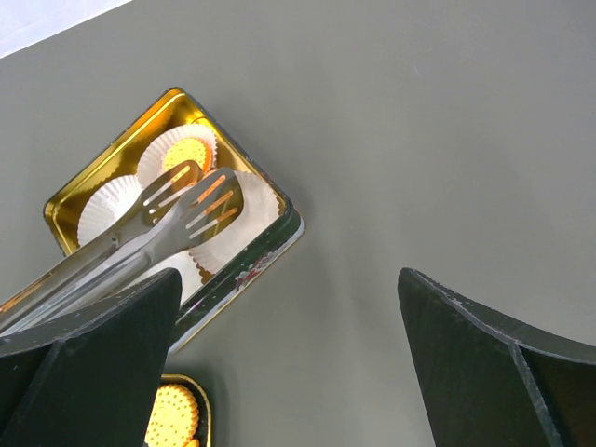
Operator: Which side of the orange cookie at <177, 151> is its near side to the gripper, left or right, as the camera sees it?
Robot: right
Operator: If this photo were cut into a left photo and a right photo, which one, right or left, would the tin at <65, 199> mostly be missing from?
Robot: right
